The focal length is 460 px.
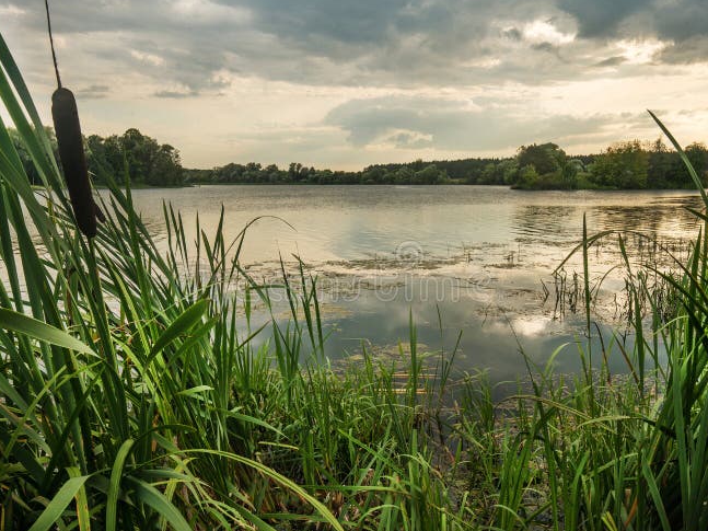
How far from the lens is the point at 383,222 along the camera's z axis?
770 inches

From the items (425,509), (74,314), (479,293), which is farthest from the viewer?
(479,293)

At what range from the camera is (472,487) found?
2.54 m

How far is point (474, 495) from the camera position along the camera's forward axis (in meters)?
2.42

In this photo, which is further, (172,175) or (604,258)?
(172,175)

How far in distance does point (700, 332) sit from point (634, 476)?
0.46 meters

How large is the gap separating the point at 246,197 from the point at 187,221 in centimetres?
2547

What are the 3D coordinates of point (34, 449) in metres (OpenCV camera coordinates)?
(-0.69, 0.40, 0.97)

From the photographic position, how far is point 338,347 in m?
5.14

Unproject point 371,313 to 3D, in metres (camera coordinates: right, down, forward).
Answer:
(0.24, 0.66, 6.28)

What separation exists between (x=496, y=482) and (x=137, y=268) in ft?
7.94

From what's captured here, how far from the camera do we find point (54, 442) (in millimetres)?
802

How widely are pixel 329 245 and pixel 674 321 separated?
1158cm

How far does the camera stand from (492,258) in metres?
10.7

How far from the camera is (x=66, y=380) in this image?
2.28ft

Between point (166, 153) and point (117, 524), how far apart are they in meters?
45.5

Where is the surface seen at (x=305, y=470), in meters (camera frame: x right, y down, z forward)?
(-0.17, 0.70, 1.56)

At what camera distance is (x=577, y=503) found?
3.86 feet

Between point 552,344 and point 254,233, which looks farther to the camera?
point 254,233

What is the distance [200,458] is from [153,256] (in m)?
0.67

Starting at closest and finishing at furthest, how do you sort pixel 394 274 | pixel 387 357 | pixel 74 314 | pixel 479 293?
pixel 74 314
pixel 387 357
pixel 479 293
pixel 394 274

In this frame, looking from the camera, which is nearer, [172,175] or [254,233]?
[254,233]

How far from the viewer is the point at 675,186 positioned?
5194 centimetres
